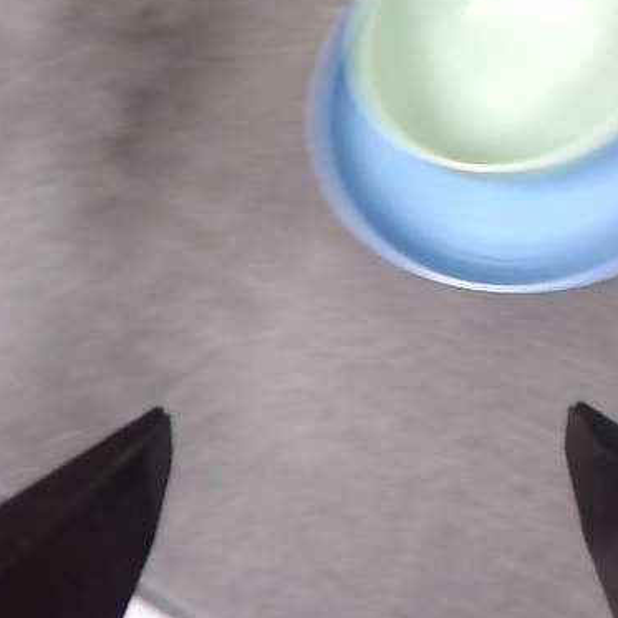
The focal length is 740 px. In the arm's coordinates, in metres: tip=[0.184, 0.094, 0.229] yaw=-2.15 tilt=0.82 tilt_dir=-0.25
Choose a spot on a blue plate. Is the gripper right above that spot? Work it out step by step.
Blue plate: pixel (580, 224)
Where the gripper would land: (529, 511)
Gap right in the picture ≈ 0.033 m
Gap up in the picture ≈ 0.122 m
Picture right, in the arm's axes = (cos(yaw), sin(yaw)) = (cos(-2.15), sin(-2.15)) = (-0.547, -0.837)
Picture up, in the arm's axes = (-sin(yaw), cos(yaw)) = (0.837, -0.547)
Move = gap right * picture right + gap up * picture up = 0.033 * (-0.547, -0.837) + 0.122 * (0.837, -0.547) = (0.084, -0.094) m
Target = tip + move = (0.184, 0.094) + (0.084, -0.094) = (0.268, 0.000) m
Distance to move = sqrt(0.084^2 + (-0.094)^2) = 0.126 m
Lined up (within 0.02 m)? 0.126 >= 0.02, so no
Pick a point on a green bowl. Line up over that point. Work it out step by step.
Green bowl: pixel (526, 25)
Where the gripper would land: (529, 511)
Gap right in the picture ≈ 0.016 m
Gap up in the picture ≈ 0.229 m
Picture right, in the arm's axes = (cos(yaw), sin(yaw)) = (cos(-2.15), sin(-2.15)) = (-0.547, -0.837)
Picture up, in the arm's axes = (-sin(yaw), cos(yaw)) = (0.837, -0.547)
Move = gap right * picture right + gap up * picture up = 0.016 * (-0.547, -0.837) + 0.229 * (0.837, -0.547) = (0.183, -0.139) m
Target = tip + move = (0.184, 0.094) + (0.183, -0.139) = (0.367, -0.045) m
Distance to move = sqrt(0.183^2 + (-0.139)^2) = 0.230 m
Lined up already (within 0.02 m)? 0.230 >= 0.02, so no
